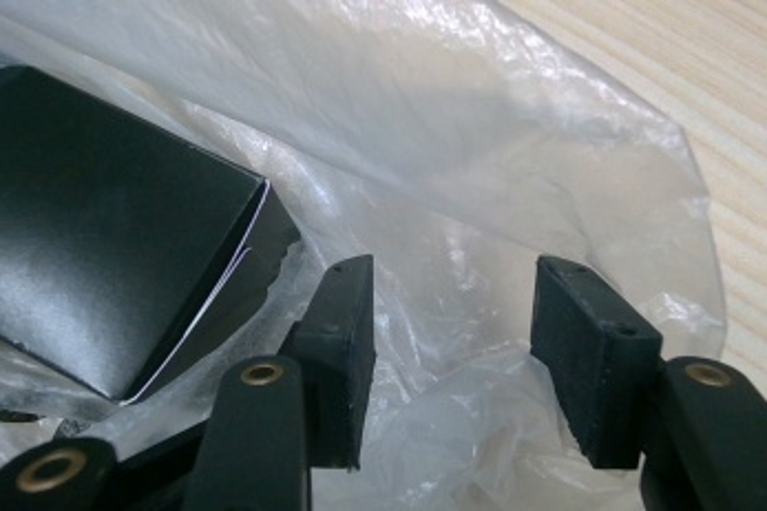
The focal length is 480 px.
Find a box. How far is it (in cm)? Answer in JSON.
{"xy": [67, 242], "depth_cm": 9.6}
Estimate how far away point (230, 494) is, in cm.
4.8
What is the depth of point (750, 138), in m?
0.163
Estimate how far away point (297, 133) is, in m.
0.154
